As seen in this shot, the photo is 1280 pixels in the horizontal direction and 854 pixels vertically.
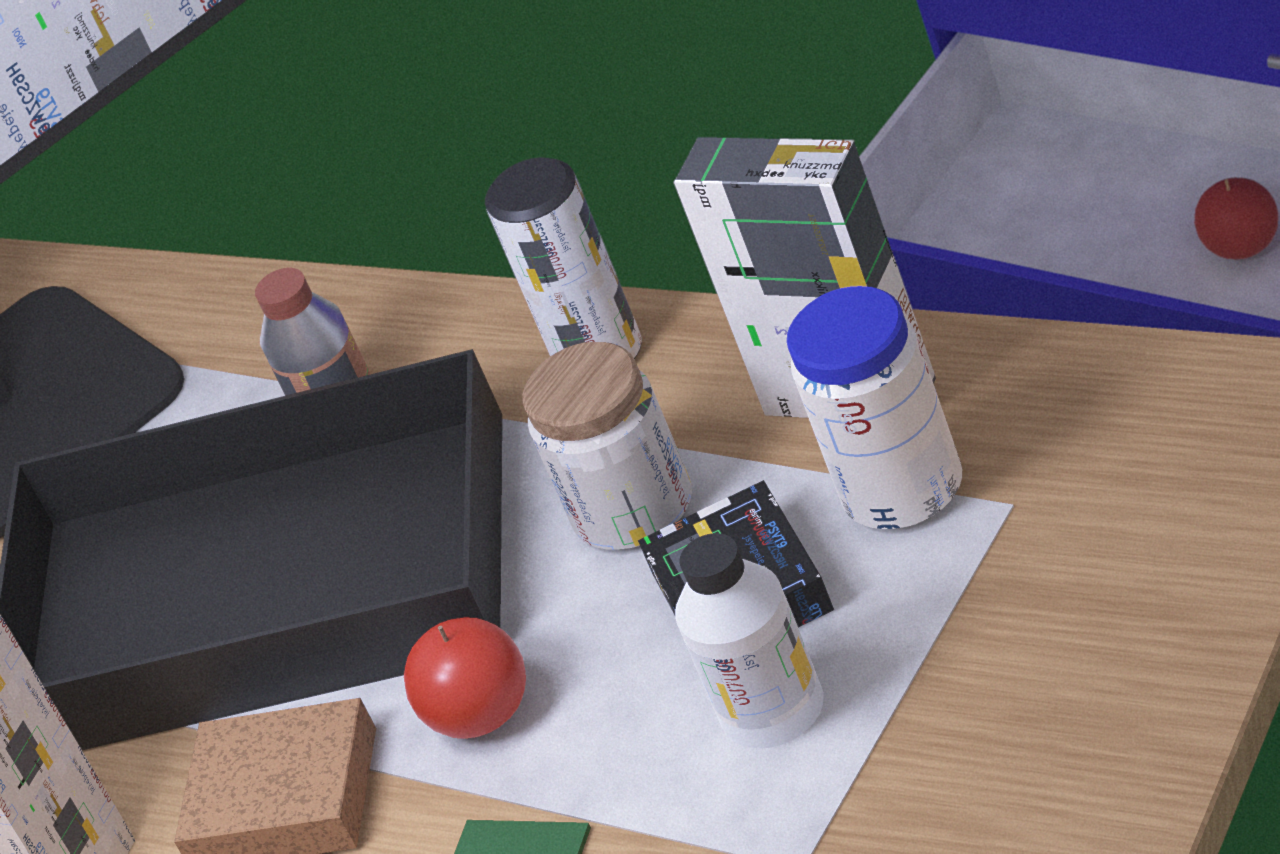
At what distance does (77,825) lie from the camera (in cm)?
202.1

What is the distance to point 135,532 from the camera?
2.247 metres

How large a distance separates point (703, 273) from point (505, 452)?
133.2 centimetres

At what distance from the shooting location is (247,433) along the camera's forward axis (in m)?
2.230

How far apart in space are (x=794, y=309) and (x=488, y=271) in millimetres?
1551

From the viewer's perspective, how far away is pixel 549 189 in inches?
84.48

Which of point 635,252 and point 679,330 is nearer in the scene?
point 679,330

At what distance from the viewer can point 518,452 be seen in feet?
7.218

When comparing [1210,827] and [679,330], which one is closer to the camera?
[1210,827]

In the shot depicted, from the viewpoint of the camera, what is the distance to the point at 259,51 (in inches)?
157.36

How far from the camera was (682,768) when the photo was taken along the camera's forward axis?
78.09 inches

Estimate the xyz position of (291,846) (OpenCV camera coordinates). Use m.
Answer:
(-0.182, 0.219, 2.015)

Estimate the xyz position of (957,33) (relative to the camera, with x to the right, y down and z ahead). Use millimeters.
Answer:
(270, -335, 3283)

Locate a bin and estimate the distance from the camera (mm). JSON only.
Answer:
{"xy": [256, 549], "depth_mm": 2204}

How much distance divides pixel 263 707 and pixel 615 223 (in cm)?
155.1

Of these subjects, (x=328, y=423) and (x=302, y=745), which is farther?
(x=328, y=423)

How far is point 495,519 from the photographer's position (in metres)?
2.149

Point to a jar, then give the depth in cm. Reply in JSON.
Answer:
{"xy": [873, 407], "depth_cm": 199.5}

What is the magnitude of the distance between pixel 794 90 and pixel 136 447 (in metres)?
1.541
